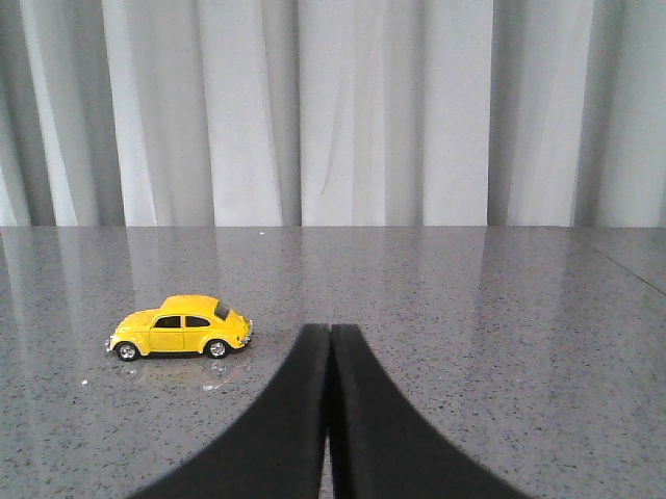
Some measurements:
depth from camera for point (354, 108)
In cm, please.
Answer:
Depth: 70.5 cm.
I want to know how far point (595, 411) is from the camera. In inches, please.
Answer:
13.3 in.
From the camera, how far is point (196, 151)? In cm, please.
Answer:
Approximately 75.6 cm.
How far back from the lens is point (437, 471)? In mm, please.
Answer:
Estimated at 62 mm.
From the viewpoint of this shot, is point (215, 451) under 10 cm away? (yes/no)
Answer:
Yes
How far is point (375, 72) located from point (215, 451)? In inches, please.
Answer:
Estimated: 26.9 in.
